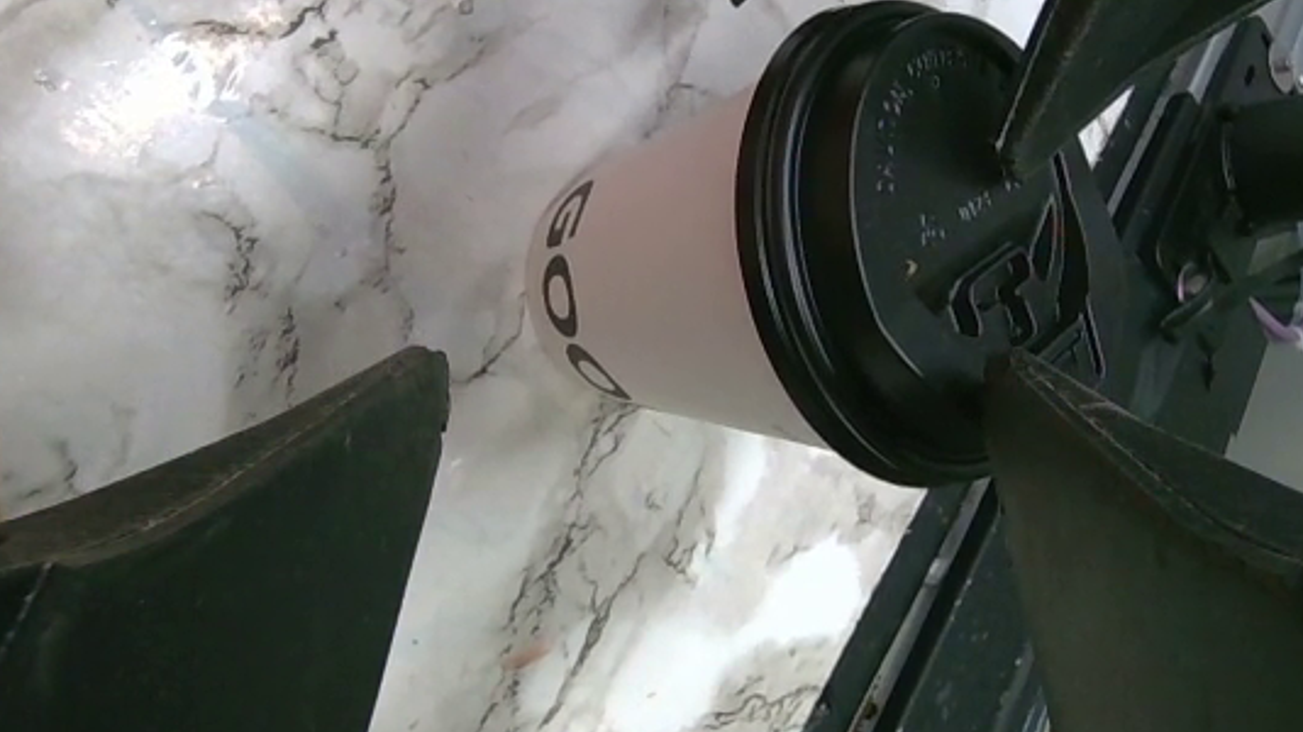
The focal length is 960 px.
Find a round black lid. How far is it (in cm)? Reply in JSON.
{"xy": [894, 254], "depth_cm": 15.1}
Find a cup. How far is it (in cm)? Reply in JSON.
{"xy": [806, 267], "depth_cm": 15.0}
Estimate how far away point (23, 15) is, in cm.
18.4
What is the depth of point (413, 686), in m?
0.216
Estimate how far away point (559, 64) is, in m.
0.258
